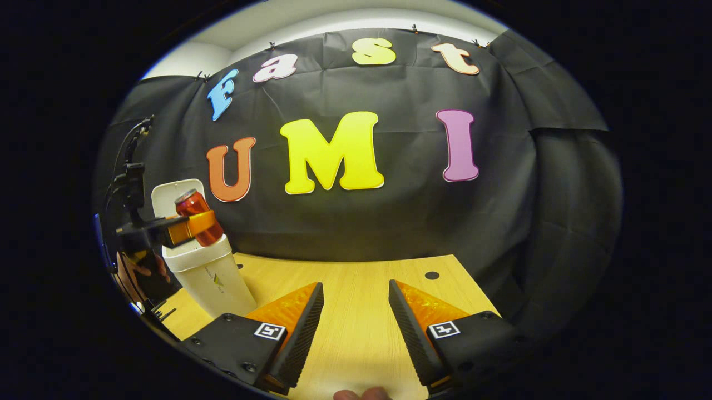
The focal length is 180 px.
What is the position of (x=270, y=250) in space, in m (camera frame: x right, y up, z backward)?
(-0.391, -0.228, -0.705)

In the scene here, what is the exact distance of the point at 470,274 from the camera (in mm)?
672

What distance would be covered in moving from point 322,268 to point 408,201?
1.483ft

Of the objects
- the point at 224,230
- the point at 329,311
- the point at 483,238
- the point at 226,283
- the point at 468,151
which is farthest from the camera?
the point at 224,230

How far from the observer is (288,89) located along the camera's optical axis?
542 millimetres

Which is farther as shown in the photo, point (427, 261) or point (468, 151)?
point (427, 261)

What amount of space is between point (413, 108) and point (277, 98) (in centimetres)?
53.7

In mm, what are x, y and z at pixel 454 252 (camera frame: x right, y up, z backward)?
(420, -232, -668)

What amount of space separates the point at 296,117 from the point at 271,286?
719 mm

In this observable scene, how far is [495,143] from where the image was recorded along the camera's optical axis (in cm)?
50.3

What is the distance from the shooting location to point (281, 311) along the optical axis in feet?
0.29

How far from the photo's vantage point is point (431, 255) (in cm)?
68.8

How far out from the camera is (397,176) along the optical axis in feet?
1.89

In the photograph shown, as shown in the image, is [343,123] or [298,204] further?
[298,204]

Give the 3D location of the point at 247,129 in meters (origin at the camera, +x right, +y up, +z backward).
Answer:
(-0.458, 0.362, -0.575)

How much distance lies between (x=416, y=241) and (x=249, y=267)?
0.74m

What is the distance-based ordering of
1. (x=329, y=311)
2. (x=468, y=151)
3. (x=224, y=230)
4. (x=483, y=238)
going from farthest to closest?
(x=224, y=230)
(x=483, y=238)
(x=468, y=151)
(x=329, y=311)

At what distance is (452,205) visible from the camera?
1.944 ft

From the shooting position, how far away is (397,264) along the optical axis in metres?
0.68

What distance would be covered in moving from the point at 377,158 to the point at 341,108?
25.0 cm

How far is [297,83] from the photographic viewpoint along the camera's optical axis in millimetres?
535

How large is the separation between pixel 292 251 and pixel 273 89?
809 millimetres
